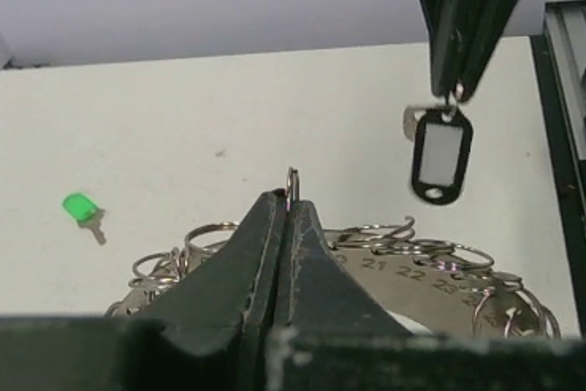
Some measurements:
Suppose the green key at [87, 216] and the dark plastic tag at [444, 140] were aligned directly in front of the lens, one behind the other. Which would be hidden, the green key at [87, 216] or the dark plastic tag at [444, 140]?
the green key

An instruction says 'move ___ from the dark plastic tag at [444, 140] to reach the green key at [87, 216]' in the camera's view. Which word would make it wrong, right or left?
right

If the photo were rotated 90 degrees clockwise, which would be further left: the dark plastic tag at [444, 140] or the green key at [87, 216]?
the green key

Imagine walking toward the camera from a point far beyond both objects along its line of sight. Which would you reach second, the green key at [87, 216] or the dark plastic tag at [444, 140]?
the dark plastic tag

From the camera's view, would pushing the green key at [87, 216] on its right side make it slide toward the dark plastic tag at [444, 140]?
no

